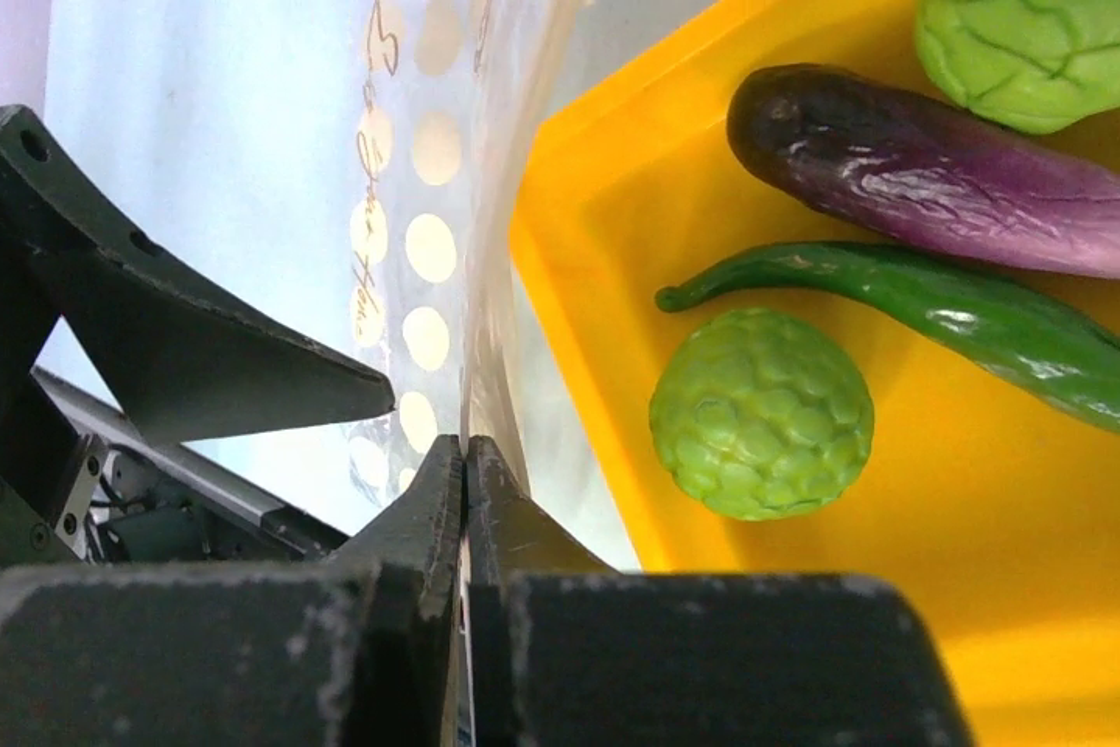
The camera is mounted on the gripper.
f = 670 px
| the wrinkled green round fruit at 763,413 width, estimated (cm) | 7.0 |
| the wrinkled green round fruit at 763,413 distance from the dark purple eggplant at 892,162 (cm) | 8.7 |
